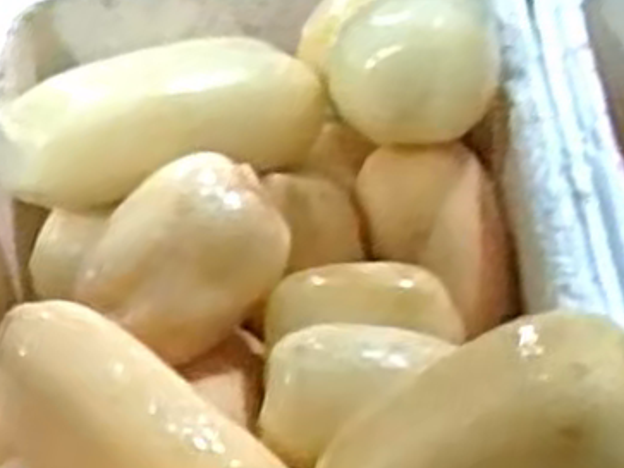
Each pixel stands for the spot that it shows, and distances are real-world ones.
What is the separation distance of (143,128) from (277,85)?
7.0 cm

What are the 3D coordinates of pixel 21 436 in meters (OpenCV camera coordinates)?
(-0.116, 0.080, 0.505)

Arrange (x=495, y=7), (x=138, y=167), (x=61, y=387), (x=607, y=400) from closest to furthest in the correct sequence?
(x=607, y=400) < (x=61, y=387) < (x=138, y=167) < (x=495, y=7)

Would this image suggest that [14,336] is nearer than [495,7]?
Yes

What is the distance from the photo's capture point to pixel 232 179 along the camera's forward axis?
21.95 inches

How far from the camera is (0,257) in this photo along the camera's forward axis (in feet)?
1.99

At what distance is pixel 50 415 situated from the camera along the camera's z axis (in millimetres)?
483

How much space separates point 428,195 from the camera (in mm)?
598

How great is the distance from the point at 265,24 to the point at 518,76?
0.16m

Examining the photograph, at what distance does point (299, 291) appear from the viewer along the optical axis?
22.06 inches

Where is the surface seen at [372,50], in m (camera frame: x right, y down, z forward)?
(0.028, -0.084, 0.588)

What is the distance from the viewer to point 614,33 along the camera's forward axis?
685 millimetres

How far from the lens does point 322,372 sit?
1.611ft

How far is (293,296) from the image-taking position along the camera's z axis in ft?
1.85

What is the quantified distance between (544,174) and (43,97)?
0.752ft

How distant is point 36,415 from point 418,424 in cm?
15.9

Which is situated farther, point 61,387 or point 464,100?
point 464,100

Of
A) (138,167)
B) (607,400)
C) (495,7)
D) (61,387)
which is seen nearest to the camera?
(607,400)

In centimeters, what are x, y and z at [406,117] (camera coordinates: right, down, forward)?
(4.4, -5.4, 60.0)

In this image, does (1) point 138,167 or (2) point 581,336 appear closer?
(2) point 581,336

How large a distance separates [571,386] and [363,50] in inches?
9.56

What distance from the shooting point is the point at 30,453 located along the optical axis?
50.2cm

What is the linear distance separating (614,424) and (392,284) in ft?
0.60
